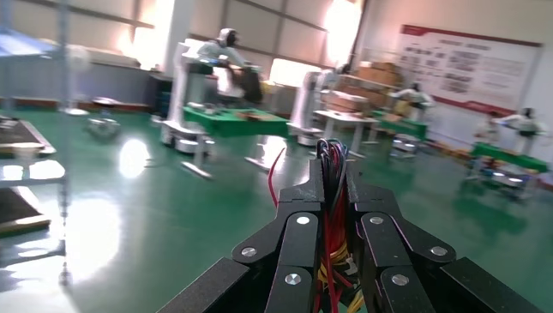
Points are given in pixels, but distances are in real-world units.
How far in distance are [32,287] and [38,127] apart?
4367mm

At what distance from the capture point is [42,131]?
463.2 cm

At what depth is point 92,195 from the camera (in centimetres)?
320.0

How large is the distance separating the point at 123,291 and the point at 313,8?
7800 millimetres

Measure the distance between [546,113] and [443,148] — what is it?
80.32 inches

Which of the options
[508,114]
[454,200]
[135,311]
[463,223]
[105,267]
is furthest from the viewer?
[508,114]

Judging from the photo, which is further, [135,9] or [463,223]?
[135,9]

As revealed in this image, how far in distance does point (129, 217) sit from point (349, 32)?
8051 millimetres

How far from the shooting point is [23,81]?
5.348m

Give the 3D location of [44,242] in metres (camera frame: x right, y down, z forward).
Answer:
(-1.045, 0.389, 1.766)

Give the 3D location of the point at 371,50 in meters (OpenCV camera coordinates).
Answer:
(2.459, -2.731, 9.497)

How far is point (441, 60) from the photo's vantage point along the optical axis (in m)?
8.300

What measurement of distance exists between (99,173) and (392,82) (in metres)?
7.176

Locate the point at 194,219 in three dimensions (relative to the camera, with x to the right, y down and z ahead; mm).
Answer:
(-647, 500, 3036)

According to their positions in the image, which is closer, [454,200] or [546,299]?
[546,299]

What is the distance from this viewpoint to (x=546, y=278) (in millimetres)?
3409

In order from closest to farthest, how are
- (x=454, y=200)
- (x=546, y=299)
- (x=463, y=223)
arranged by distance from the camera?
1. (x=546, y=299)
2. (x=463, y=223)
3. (x=454, y=200)

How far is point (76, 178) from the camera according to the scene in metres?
3.455

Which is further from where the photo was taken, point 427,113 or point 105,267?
point 427,113

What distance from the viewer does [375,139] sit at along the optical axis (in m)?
8.149

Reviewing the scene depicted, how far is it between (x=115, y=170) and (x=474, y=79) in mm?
7363

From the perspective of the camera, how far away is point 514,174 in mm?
6393

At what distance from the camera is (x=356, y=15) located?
942.4 centimetres
